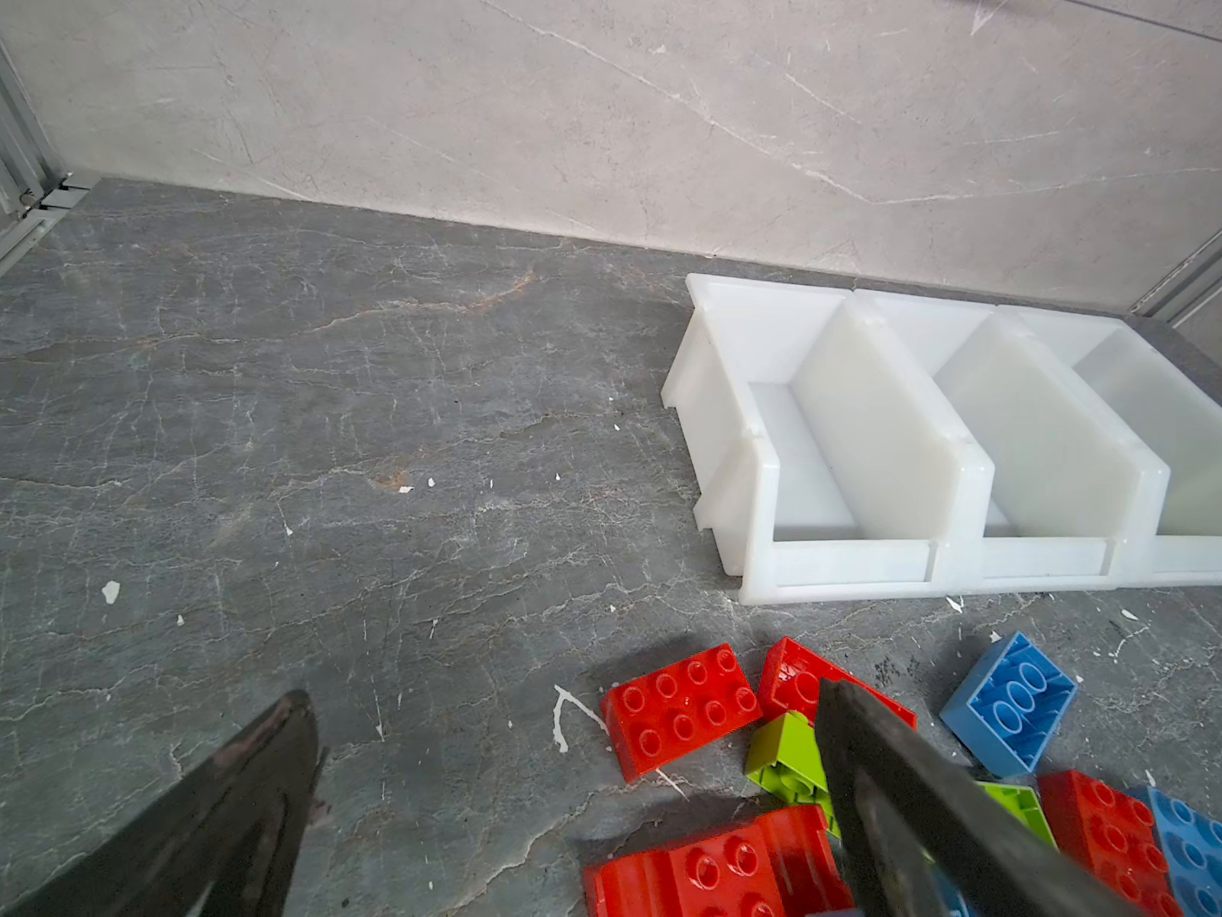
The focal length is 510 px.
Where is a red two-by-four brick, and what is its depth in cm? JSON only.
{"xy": [678, 708], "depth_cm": 22.0}
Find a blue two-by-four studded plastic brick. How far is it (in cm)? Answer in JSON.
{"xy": [1010, 701], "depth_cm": 24.9}
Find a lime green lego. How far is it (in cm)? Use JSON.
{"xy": [785, 769], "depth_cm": 20.7}
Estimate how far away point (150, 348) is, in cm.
31.0
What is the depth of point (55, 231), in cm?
35.7
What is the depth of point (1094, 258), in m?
0.585
